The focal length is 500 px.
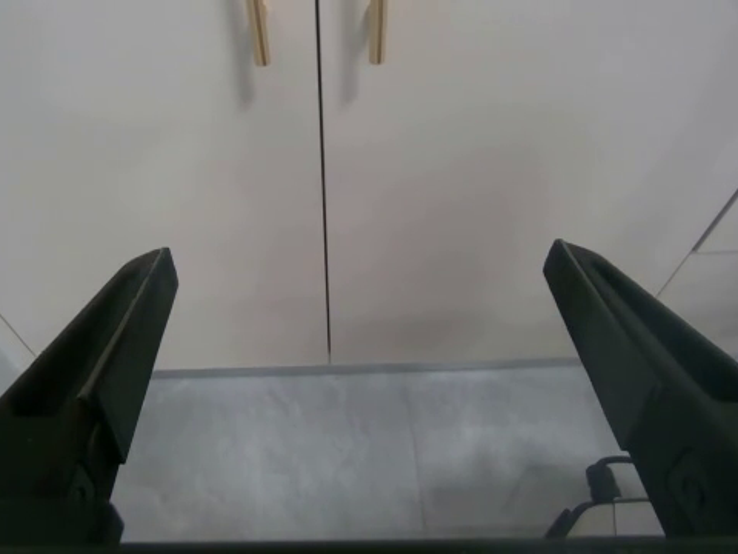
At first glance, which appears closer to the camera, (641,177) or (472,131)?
(472,131)

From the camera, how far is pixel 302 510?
25.07 inches

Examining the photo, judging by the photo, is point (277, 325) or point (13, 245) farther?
point (277, 325)

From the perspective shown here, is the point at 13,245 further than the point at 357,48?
Yes

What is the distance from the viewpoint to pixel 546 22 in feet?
1.190

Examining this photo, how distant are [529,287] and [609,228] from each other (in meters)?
0.104

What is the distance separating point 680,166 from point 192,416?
2.155 ft

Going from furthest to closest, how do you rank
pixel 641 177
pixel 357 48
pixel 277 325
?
pixel 277 325
pixel 641 177
pixel 357 48

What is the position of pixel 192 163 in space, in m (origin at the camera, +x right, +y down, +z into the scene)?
(-0.151, -0.096, 0.414)

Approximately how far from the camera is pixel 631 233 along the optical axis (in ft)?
1.761

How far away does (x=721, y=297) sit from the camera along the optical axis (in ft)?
2.102

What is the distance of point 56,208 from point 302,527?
1.547 ft

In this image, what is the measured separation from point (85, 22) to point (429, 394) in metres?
0.634

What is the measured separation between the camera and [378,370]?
0.778 m

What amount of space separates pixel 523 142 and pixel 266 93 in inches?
8.64

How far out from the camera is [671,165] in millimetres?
476

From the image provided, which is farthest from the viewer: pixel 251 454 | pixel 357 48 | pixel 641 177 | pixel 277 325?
pixel 251 454

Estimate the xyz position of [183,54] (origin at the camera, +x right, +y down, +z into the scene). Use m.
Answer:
(-0.133, -0.159, 0.346)

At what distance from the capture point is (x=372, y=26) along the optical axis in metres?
0.334

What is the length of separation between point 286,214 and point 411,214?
4.69 inches

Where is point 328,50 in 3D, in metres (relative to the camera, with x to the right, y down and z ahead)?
(-0.030, -0.163, 0.357)

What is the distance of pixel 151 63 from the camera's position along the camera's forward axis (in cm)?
34.7

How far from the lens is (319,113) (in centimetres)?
39.5
